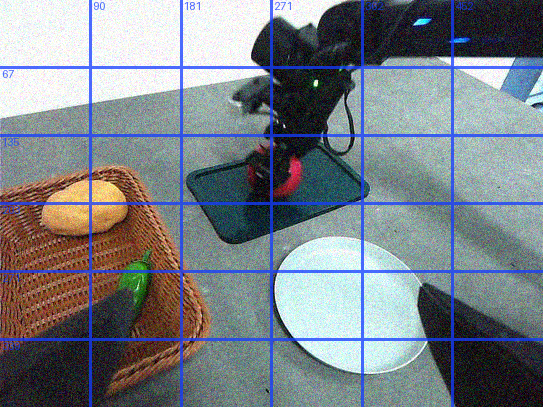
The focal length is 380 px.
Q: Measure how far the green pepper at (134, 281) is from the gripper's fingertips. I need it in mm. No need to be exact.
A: 333 mm.
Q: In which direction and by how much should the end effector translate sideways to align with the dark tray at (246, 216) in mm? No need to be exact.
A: Left: 47 mm.
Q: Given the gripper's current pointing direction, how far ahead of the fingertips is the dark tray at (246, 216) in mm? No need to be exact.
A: 411 mm.
